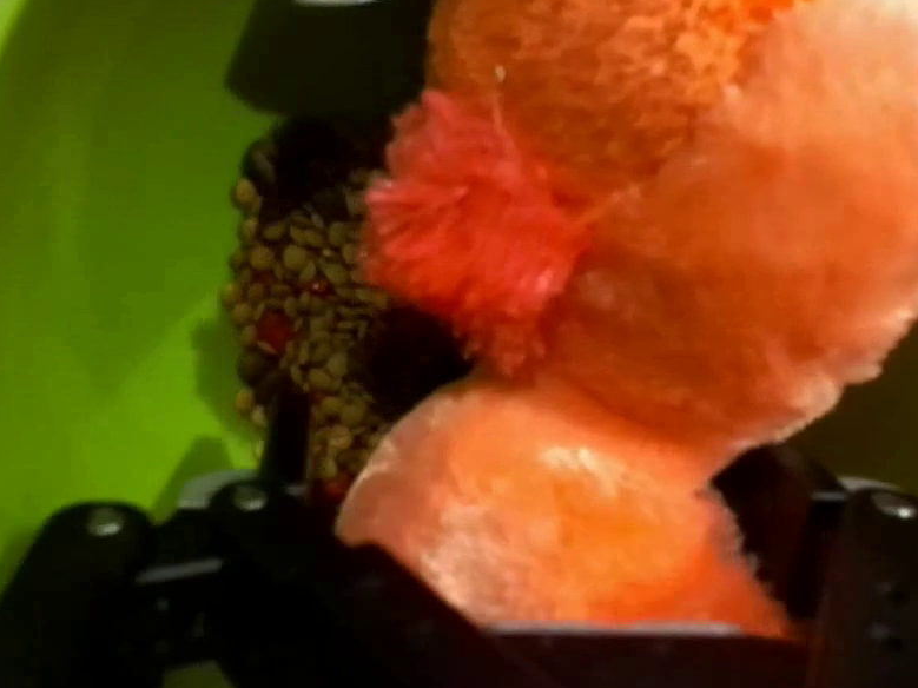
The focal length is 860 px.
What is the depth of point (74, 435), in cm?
15.0
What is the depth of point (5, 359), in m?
0.131
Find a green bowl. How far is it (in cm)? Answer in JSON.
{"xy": [146, 50], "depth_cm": 14.8}
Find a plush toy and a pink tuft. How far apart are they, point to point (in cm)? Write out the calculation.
Plush toy: at (669, 206), depth ≈ 11.2 cm
Pink tuft: at (476, 242), depth ≈ 12.2 cm
Gap in the image plane ≈ 2.4 cm
Depth gap = 12.2 − 11.2 = 1.0 cm
Distance = √(gap in the image plane² + depth gap²) = √(2.4² + 1.0²) = 2.6 cm
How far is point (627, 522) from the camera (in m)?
0.120
